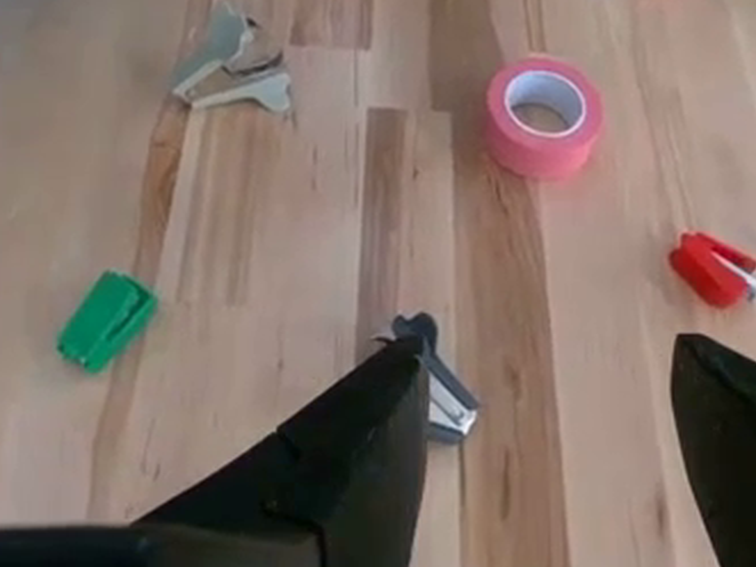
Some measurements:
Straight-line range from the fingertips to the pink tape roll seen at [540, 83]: 30cm.
